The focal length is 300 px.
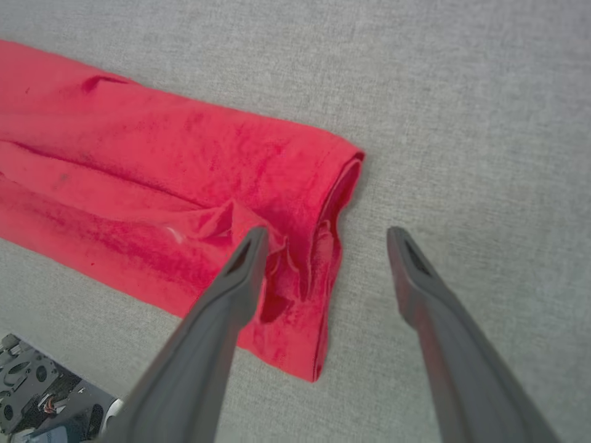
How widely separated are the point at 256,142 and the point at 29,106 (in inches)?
7.40

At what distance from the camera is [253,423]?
0.553 feet

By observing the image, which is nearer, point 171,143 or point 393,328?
point 393,328

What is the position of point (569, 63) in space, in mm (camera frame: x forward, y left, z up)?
(125, -129, 75)

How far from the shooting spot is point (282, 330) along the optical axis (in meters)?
0.157

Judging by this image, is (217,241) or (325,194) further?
(217,241)

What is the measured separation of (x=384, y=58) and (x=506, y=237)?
10.8cm

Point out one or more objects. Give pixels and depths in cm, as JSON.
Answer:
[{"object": "garment", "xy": [134, 179], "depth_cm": 18.9}]

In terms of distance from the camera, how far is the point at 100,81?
20.5 cm

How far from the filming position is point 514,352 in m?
0.125

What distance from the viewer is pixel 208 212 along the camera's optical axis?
0.164 metres

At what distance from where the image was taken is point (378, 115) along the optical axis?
150 mm

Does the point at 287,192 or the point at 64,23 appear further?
the point at 64,23

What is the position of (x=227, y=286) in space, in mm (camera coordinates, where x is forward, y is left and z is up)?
(82, 18, -17)

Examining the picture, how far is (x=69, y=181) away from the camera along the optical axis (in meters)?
0.197

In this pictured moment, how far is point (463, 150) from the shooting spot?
136mm

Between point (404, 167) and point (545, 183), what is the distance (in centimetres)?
6.3

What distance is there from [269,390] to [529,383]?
127 millimetres
